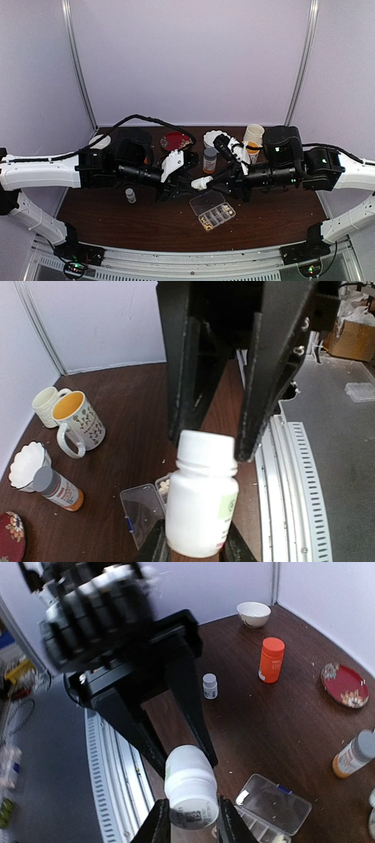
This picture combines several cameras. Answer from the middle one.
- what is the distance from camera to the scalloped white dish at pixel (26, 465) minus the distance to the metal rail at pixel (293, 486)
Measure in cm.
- About 6.1 centimeters.
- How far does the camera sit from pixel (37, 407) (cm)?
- About 42.6 centimeters.
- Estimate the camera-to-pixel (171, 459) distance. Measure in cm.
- About 39.4 centimeters.
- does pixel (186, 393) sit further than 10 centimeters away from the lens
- No.
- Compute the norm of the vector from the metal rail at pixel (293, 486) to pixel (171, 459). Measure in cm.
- About 24.5 centimeters.
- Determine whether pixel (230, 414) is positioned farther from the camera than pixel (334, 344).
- No.
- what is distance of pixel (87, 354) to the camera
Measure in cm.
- About 67.6 centimeters.
